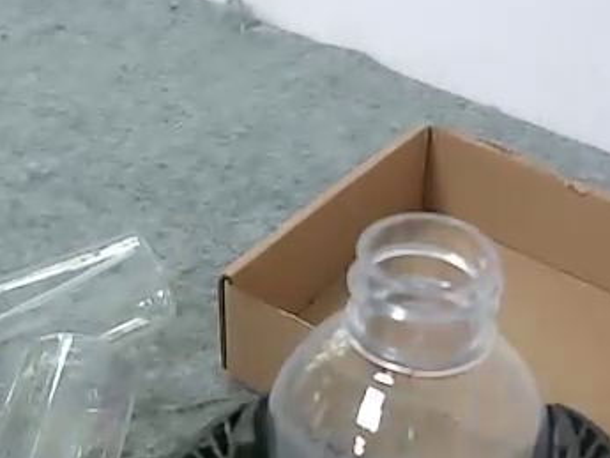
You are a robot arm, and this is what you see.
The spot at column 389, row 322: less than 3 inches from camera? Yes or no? no
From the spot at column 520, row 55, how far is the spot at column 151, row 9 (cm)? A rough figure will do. 28 centimetres
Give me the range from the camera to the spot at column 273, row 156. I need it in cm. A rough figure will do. 47 centimetres
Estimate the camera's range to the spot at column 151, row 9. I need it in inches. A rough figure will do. 25 inches
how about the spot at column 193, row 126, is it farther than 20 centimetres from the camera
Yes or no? yes
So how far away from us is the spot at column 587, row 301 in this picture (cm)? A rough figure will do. 37 centimetres
